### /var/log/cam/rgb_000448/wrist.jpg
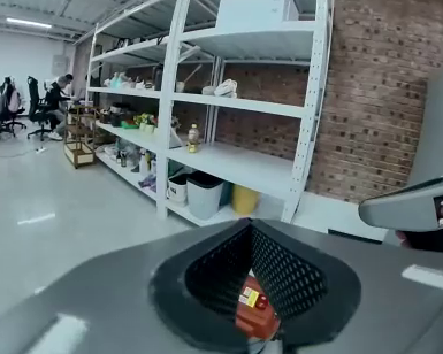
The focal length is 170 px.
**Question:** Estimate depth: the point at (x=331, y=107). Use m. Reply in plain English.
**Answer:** 1.09 meters or so.

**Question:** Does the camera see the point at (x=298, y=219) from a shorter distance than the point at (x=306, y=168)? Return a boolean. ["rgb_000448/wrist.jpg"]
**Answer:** True

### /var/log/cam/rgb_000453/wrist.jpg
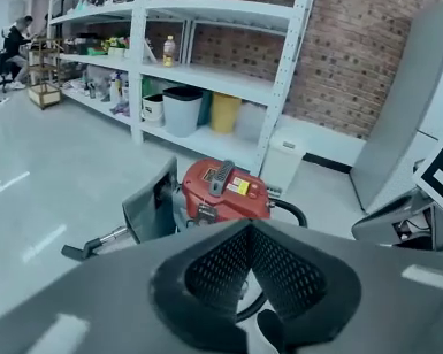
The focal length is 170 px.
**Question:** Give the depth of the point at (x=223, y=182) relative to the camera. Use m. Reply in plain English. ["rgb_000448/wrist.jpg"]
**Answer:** Close to 1.26 meters.

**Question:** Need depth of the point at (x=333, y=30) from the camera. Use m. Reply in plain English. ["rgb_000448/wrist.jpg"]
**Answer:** Depth: 0.86 meters.

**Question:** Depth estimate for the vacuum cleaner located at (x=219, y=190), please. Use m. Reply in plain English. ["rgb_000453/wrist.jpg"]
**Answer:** 0.46 meters or so.

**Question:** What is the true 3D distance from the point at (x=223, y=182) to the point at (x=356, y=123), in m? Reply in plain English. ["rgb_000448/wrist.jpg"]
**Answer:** Roughly 1.10 meters.

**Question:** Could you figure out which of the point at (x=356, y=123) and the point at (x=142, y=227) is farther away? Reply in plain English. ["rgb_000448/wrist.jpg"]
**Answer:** The more distant is the point at (x=142, y=227).

